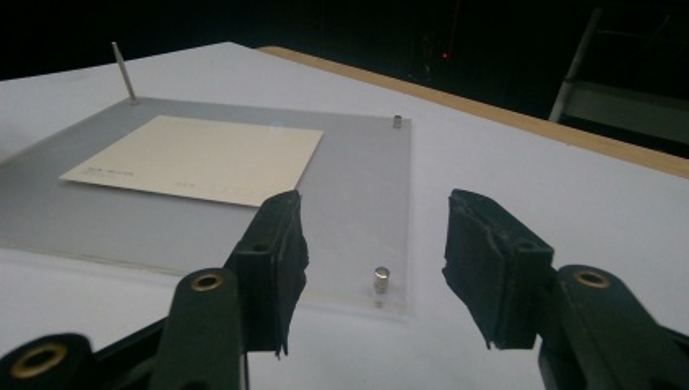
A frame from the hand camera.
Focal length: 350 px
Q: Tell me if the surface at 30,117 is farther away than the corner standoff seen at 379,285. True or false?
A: true
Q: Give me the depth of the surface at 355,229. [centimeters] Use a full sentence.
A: In this image, the depth of the surface at 355,229 is roughly 24.1 centimeters.
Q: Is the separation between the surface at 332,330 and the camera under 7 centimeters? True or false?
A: false
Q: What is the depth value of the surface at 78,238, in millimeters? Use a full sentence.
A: The range from the camera to the surface at 78,238 is 225 millimeters.
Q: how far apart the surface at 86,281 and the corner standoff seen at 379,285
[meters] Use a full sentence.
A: The distance of the surface at 86,281 from the corner standoff seen at 379,285 is about 0.165 meters.
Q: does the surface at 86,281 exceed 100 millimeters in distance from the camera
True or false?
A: true
